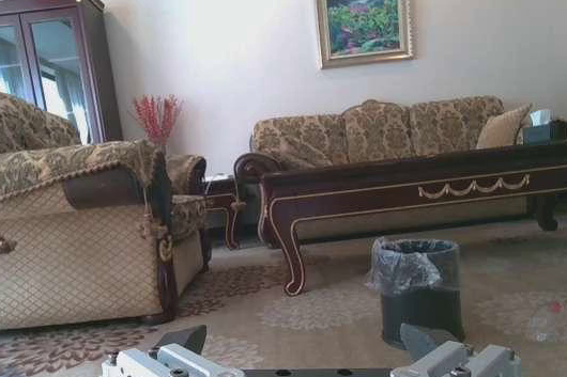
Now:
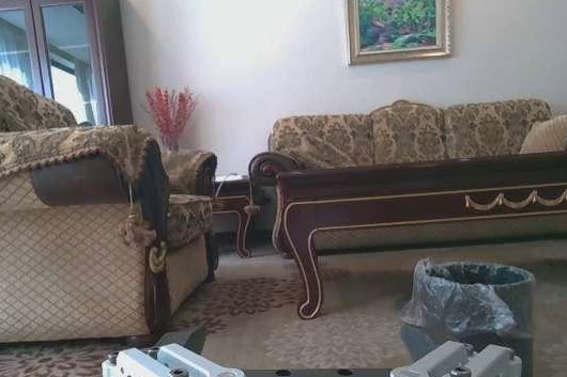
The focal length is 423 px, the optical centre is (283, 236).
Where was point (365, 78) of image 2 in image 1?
[336, 80]
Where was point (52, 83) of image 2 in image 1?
[44, 95]
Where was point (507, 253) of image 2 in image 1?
[465, 235]
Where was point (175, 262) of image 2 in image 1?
[178, 253]
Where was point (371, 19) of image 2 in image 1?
[340, 26]
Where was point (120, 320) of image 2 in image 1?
[138, 302]
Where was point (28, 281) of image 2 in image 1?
[58, 273]
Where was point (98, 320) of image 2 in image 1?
[120, 303]
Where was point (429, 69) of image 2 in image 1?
[394, 71]
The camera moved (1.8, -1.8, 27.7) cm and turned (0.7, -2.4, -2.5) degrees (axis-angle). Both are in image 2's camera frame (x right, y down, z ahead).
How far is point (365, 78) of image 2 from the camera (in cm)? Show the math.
Match in image 1: (336, 80)
Lens distortion: small
Without the rotation = (336, 80) rotated by (-0.7, 2.4, 2.5) degrees = (361, 88)
Disparity in y = 88 - 78 = 10 px
Pixels from centre = 88 - 236 = -148 px
Depth = (focal length * move down - pixels from centre * move ahead) / disparity = (423 * (-1.8) - (-148) * 27.7) / 10 = (-761.4 - (-4099.6)) / 10 = 3338.2 / 10 = 333.8 cm
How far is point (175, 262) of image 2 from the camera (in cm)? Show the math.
Match in image 1: (178, 253)
Lens distortion: small
Without the rotation = (178, 253) rotated by (-0.7, 2.4, 2.5) degrees = (196, 254)
Disparity in x = 196 - 175 = 21 px
Pixels from centre = 196 - 283 = -87 px
Depth = (focal length * move right - pixels from centre * move ahead) / disparity = (423 * 1.8 - (-87) * 27.7) / 21 = (761.4 - (-2409.9)) / 21 = 3171.3 / 21 = 151.0 cm
